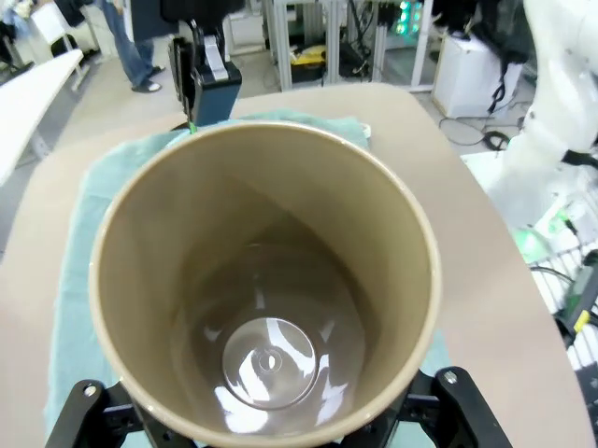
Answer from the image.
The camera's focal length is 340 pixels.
25 cm — is the white label seen at <216, 58> closer than that to the camera? (yes/no)
yes
How far away from the viewer does pixel <521, 146> sit?
about 42.0 cm
What's the range from the camera to the brown cup seen at <272, 281>?
about 15.6 cm
Checking: how far is the black housing seen at <204, 89> from my camera right now?
about 20.0 cm
What's the distance to pixel <77, 358> from the camera position?
about 23.6 cm
need distance the brown cup seen at <272, 281> to the black housing seen at <204, 89>
about 13.2 cm
Estimate depth: pixel <512, 174>.
about 45.6 cm
